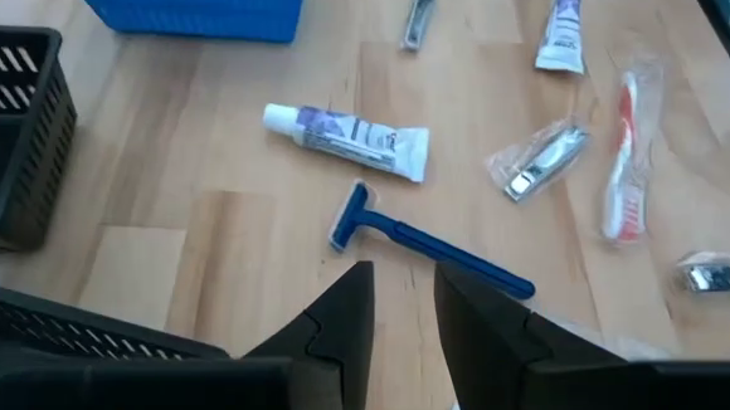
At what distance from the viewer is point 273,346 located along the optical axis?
0.209 ft

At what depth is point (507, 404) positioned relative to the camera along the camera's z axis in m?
0.063

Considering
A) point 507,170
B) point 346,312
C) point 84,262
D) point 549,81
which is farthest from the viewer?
point 549,81

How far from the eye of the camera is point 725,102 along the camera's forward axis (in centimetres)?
33.2

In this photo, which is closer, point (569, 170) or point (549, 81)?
point (569, 170)

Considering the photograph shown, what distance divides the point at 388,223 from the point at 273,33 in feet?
0.537

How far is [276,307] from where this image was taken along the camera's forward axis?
0.682 ft

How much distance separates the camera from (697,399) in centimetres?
3.5

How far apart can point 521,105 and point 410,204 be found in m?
0.125

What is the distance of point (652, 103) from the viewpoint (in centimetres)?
31.8

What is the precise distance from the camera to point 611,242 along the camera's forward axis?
25.0cm

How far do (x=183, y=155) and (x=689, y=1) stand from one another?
48.4cm

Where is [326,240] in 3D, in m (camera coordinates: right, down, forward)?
(-0.021, 0.020, 0.229)

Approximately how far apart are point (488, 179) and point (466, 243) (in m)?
0.050

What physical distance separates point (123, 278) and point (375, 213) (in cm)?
13.3

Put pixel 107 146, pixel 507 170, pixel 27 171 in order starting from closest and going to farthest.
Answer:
pixel 27 171 < pixel 107 146 < pixel 507 170

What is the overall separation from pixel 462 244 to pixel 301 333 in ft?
0.603

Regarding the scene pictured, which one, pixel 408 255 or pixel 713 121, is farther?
pixel 713 121

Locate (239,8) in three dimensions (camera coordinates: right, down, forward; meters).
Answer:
(-0.083, -0.130, 0.271)

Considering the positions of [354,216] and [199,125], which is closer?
[354,216]

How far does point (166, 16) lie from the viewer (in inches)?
10.71

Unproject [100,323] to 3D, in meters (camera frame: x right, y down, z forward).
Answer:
(-0.095, 0.043, 0.145)

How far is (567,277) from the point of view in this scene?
0.776 ft
